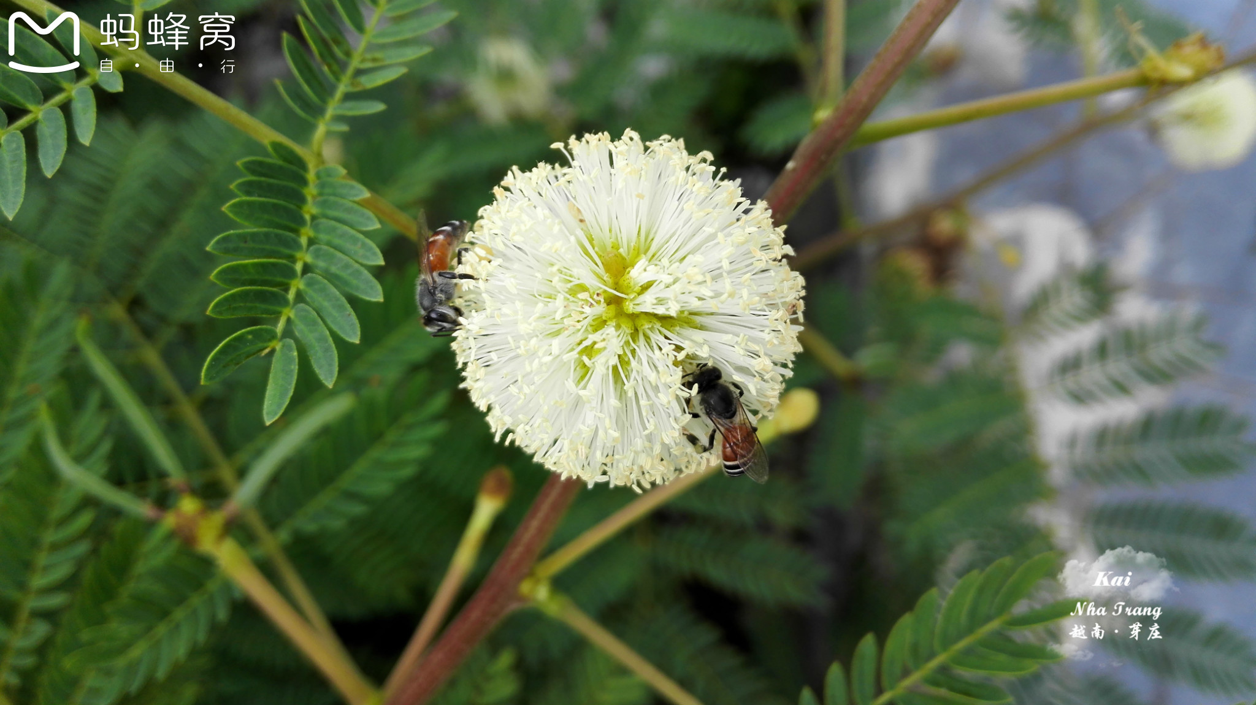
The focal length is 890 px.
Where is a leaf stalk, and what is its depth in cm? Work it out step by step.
Position in the image: (455, 571)
Opposite edges: (387, 696), (505, 468)
Span in pixels = √((505 - 387)² + (696 - 468)²) = 257 px
True span ≈ 2.3 cm
Depth = focal length · true span / span in pixels = 890 · 2.3 / 257 = 8.0 cm
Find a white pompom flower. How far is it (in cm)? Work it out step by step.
Position in the image: (622, 306)
Opposite edges: (511, 439), (727, 181)
Span in pixels = √((727 - 511)² + (439 - 181)²) = 336 px
True span ≈ 2.4 cm
Depth = focal length · true span / span in pixels = 890 · 2.4 / 336 = 6.4 cm
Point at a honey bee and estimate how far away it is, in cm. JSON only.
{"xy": [728, 425], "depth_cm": 6.4}
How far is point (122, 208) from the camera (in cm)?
9.7
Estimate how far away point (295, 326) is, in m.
0.063
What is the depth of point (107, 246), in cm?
9.7
